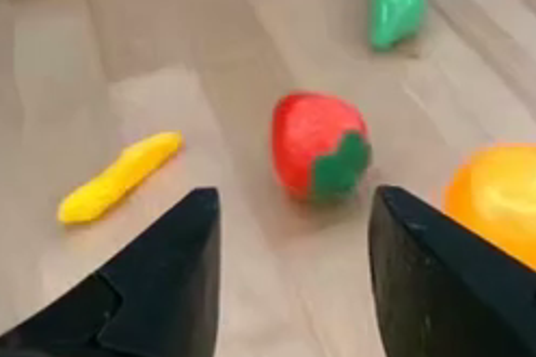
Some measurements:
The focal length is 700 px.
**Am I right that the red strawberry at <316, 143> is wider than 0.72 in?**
yes

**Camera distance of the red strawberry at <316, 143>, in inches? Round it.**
It's roughly 11 in from the lens.

